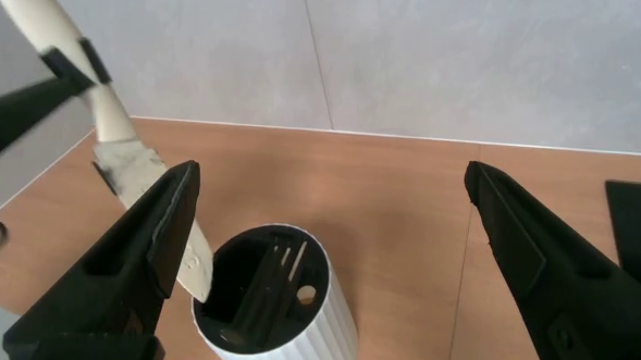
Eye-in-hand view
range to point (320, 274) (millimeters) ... 366
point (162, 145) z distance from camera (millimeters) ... 991
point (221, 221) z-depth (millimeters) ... 743
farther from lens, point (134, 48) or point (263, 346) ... point (134, 48)
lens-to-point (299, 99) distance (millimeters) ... 815
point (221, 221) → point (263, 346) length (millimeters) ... 452
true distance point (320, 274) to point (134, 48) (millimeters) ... 842
